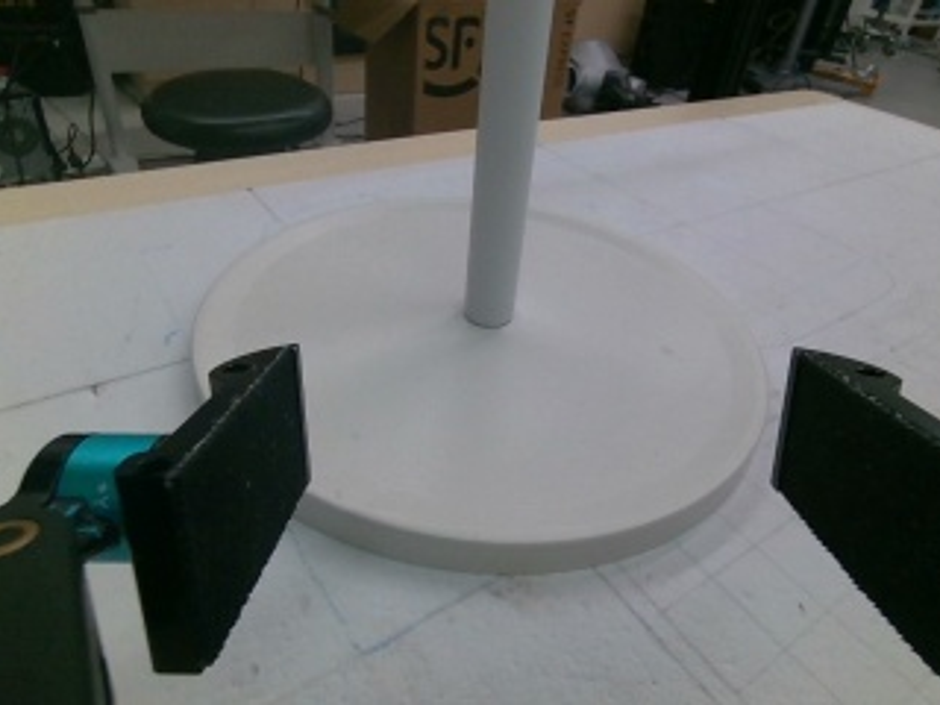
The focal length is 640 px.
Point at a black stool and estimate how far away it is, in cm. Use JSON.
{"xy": [233, 113], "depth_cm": 102.9}
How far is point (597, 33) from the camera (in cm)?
267.6
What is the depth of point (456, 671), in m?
0.146
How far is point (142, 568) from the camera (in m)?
0.068
